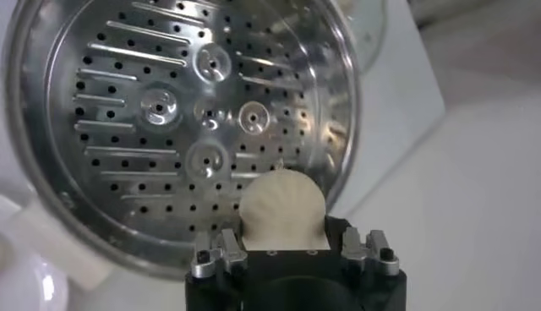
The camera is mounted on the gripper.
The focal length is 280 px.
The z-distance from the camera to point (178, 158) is 295mm.
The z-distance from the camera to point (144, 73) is 270mm.
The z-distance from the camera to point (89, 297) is 390mm.
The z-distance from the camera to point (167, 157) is 290mm.
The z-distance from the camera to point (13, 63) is 179mm.
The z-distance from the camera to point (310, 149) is 354mm.
